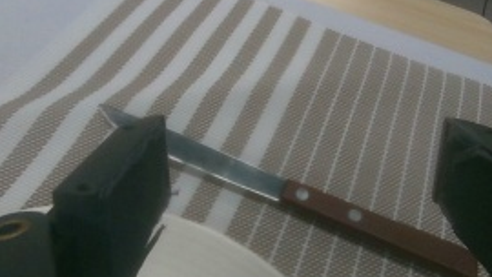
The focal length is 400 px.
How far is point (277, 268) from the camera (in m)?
0.183
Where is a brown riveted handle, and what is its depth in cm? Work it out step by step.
Pixel: (443, 256)
Opposite edges: (285, 188), (476, 270)
Apparent span = sqrt((476 - 285)**2 + (270 - 188)**2) = 208 px
True span ~ 9.8 cm
Distance = focal length * true span / apparent span = 400 * 9.8 / 208 = 18.8 cm
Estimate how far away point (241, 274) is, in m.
0.147
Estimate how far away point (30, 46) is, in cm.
24.4
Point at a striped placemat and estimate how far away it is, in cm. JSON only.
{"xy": [288, 93], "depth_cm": 24.7}
